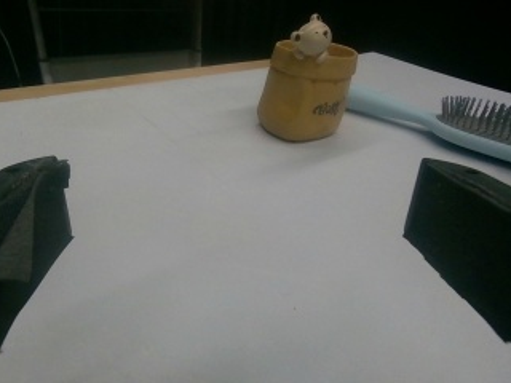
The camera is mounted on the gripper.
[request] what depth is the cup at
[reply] About 30.0cm from the camera.
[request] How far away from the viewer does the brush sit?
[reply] 33.9cm from the camera.
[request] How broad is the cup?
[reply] Close to 7.5cm.
